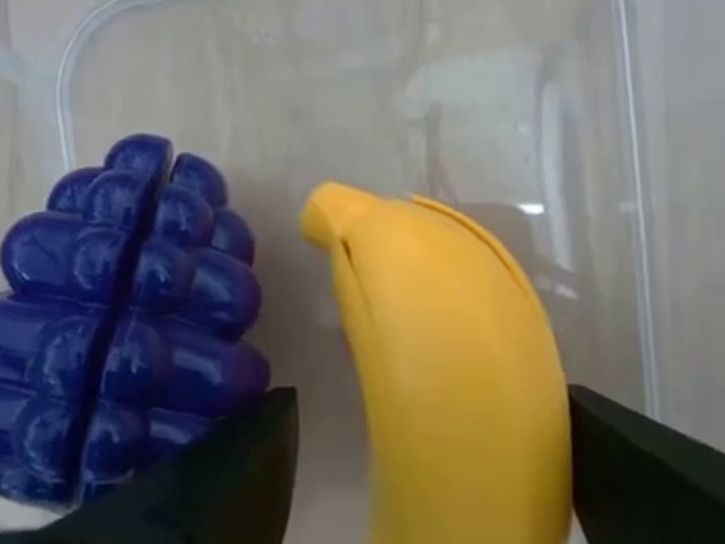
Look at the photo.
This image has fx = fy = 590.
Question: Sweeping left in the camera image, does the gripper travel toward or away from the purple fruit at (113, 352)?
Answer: Toward.

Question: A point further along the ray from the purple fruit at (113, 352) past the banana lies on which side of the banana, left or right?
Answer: Right.

